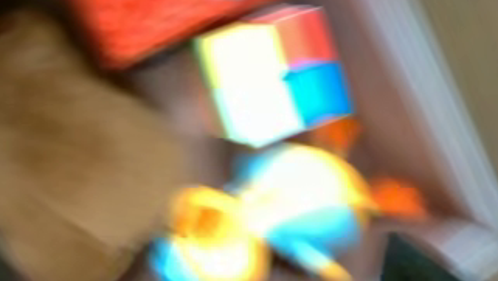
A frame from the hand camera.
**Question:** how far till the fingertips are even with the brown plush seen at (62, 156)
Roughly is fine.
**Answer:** approximately 8 cm

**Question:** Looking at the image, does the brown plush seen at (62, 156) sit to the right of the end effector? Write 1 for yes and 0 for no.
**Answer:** 0

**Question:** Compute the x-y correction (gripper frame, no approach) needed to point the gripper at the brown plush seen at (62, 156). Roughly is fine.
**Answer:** left by 5 cm, down by 3 cm

